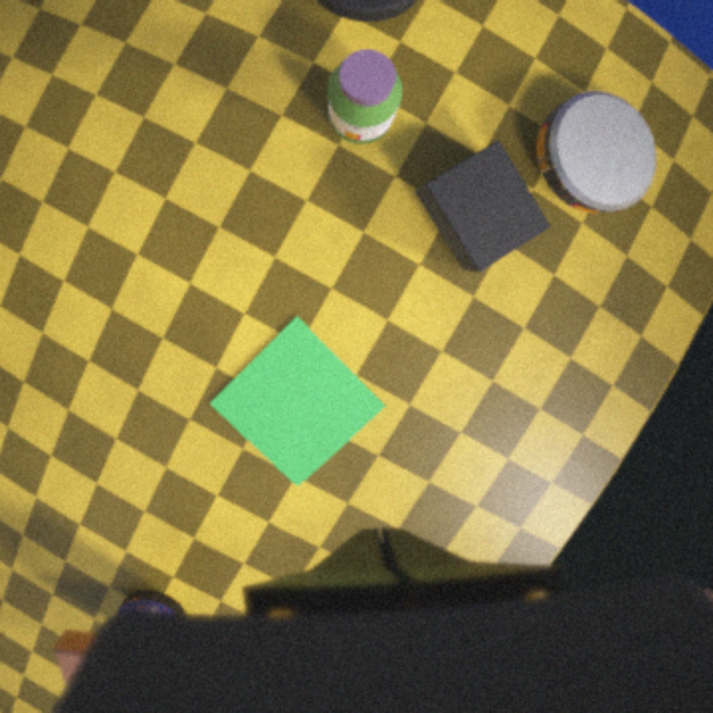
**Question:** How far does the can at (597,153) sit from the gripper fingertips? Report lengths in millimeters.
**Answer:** Approx. 329 millimeters.

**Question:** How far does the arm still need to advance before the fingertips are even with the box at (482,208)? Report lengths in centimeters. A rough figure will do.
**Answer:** Approx. 23 centimeters.

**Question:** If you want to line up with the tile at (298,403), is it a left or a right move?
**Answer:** Left.

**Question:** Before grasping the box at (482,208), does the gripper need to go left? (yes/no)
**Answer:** No.

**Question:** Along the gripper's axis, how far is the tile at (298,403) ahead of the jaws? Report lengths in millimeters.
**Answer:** Approx. 284 millimeters.

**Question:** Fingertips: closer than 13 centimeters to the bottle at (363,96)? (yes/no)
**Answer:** No.

